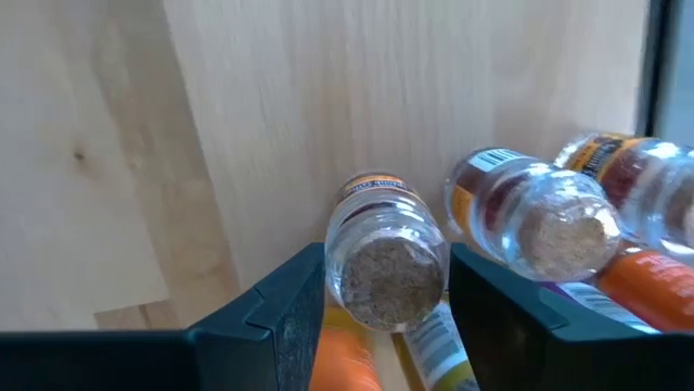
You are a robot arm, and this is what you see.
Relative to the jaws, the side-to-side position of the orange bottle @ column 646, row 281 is 4 in right.
